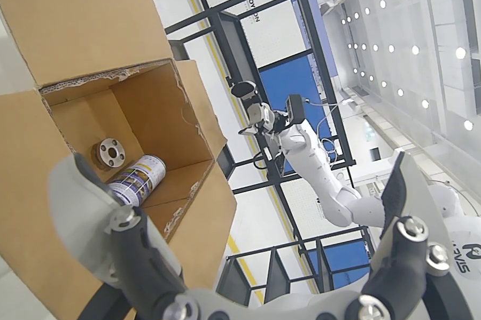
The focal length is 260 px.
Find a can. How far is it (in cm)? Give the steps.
Pixel: (140, 177)
Endpoints: (128, 166), (152, 191)
Size in the image = sqrt((152 - 128)^2 + (191 - 166)^2) = 35 px
Real size: about 6.4 cm
Depth = focal length * real size / size in the image = 260 * 6.4 / 35 = 47.5 cm
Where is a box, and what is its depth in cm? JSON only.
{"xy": [93, 45], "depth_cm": 30.0}
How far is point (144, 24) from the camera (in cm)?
41.7
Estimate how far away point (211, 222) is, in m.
0.464
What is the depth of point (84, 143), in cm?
43.1
